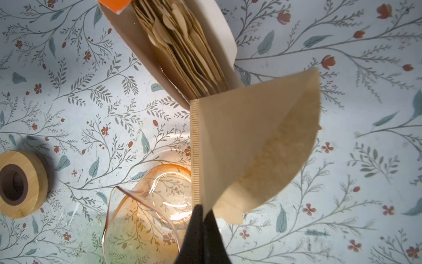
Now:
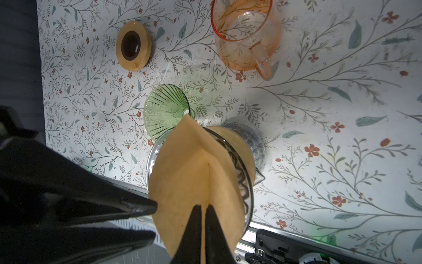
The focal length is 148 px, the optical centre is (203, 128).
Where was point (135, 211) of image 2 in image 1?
moved
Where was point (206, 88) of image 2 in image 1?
[130, 244]
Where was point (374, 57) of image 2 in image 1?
[299, 244]
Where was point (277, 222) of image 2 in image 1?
out of view
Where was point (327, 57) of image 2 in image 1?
[258, 235]
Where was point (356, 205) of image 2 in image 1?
out of view
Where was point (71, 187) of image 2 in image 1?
moved
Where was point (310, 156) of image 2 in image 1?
out of view
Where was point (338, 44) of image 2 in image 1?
[266, 224]
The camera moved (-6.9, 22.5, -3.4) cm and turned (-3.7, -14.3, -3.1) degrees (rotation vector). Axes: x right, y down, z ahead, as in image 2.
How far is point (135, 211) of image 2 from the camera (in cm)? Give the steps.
Same point in image 1: it moved, so can't triangulate
Estimated depth: about 9.9 cm
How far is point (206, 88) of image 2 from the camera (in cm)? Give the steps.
Same point in image 1: (130, 244)
Lens distortion: small, but non-square pixels can throw off triangulation
Estimated depth: about 29.8 cm
